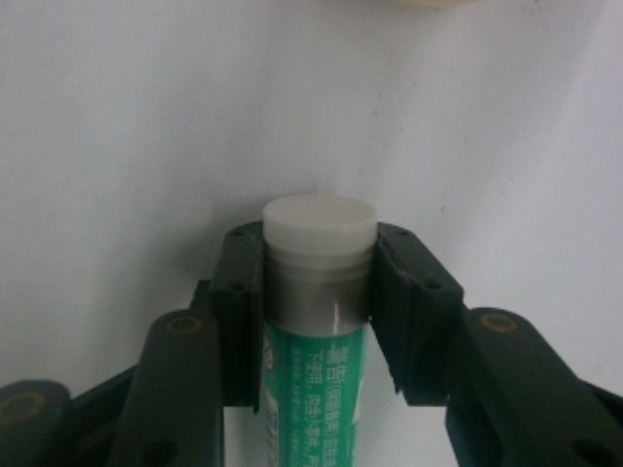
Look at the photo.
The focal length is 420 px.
What is the Euclidean distance between the spot at pixel (x=528, y=30) and the spot at pixel (x=528, y=314) (cm)? Return JSON.
Answer:
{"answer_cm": 9.9}
Is the green tube less than 12 cm away from where the picture was taken? Return JSON.
Answer:
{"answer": true}
